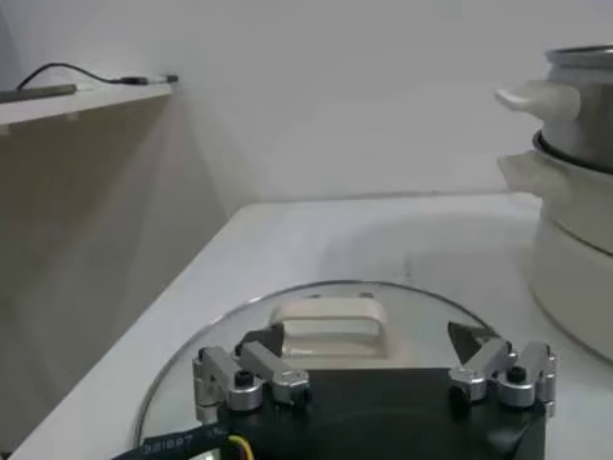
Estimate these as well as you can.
### The spot at x=601, y=406 is how far from the camera? Tell me briefly.
Roughly 261 mm.

### Of the spot at x=78, y=419 and the spot at x=330, y=259, which sits deeper in the scene? Tell me briefly.
That would be the spot at x=330, y=259.

### Estimate the real-world distance between the spot at x=305, y=251 and the spot at x=322, y=364. Tell me briefly.
245 mm

### For the log: distance between the spot at x=601, y=406 and the spot at x=78, y=419? Tell me briefly.
~382 mm

### Work out how far the spot at x=295, y=199 is from the camera's viewpoint. Tell me briefly.
739 mm from the camera.

### Is it the case that the spot at x=322, y=364 lies farther from the camera than the spot at x=305, y=251? Reply YES or NO.
NO.

### If you measured straight from the spot at x=385, y=361 to the spot at x=295, y=199 with a ruler, what would you get? Tell me briefly.
My estimate is 475 mm.

